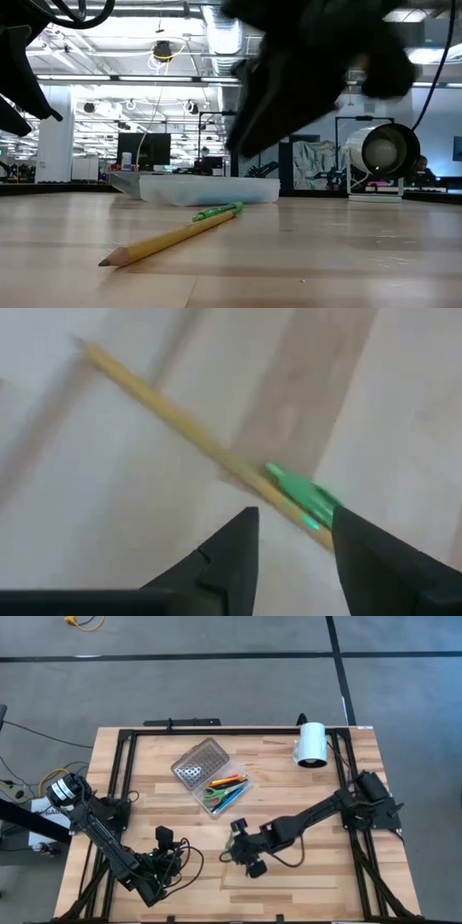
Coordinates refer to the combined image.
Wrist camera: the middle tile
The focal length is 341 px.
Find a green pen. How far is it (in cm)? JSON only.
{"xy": [301, 495], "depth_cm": 16.7}
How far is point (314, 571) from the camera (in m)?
0.168
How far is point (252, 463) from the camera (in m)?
0.173
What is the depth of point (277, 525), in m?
0.169
